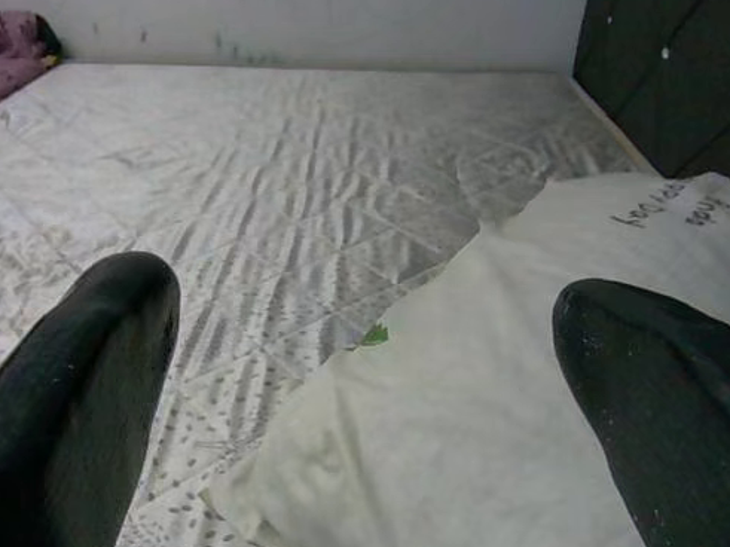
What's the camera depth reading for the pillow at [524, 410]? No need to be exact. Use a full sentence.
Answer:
The distance between the lens and the pillow at [524, 410] is 375 mm.
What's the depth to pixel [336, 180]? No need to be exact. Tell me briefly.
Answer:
The distance from the camera to pixel [336, 180] is 955 mm.
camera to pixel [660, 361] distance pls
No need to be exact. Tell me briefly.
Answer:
Pixel [660, 361] lies at roughly 77 mm from the camera.
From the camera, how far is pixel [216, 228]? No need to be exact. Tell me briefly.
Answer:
The photo places pixel [216, 228] at a depth of 821 mm.
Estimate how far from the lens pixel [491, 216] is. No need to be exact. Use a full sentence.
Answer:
The distance from the camera to pixel [491, 216] comes out to 880 mm.
